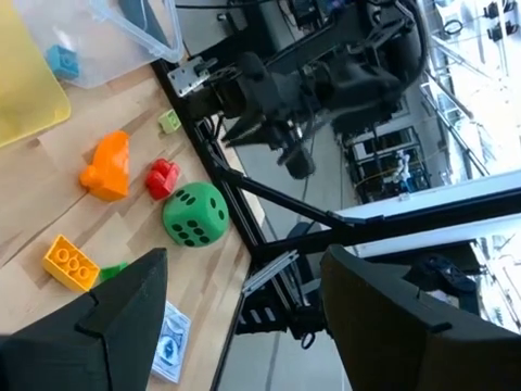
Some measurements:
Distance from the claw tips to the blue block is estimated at 418 millimetres.
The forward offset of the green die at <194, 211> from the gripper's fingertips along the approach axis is 390 millimetres.
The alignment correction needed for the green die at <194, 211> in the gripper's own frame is 36 millimetres to the left and 141 millimetres down.
